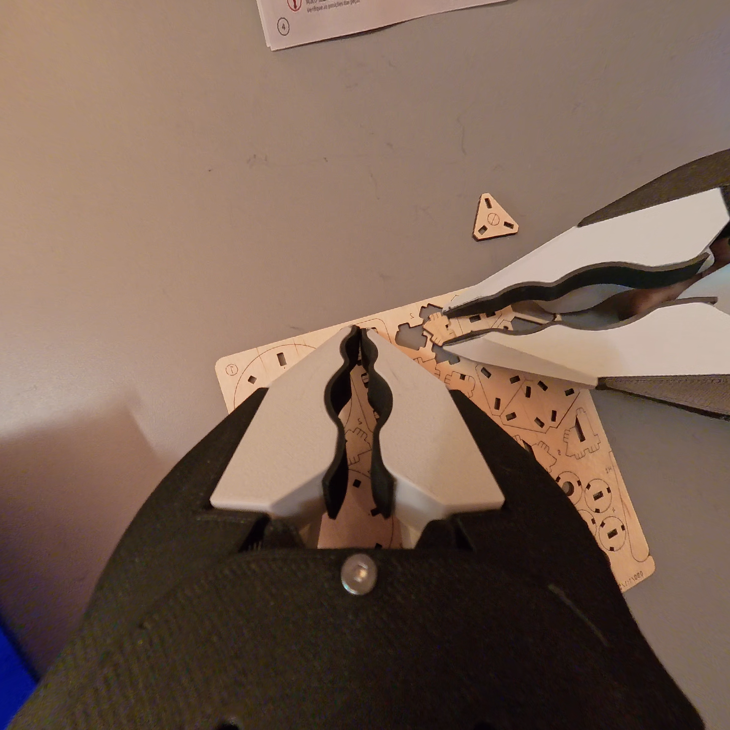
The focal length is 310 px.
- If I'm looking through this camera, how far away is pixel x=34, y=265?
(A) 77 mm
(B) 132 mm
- B
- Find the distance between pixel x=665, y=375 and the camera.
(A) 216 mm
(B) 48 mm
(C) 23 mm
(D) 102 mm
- D
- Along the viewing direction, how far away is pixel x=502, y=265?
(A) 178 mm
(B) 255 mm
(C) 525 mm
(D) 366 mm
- A
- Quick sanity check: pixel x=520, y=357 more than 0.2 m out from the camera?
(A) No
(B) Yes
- A
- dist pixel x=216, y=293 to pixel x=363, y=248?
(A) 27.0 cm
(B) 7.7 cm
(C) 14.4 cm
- B
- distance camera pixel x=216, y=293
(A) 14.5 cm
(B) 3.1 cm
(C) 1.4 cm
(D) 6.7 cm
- A
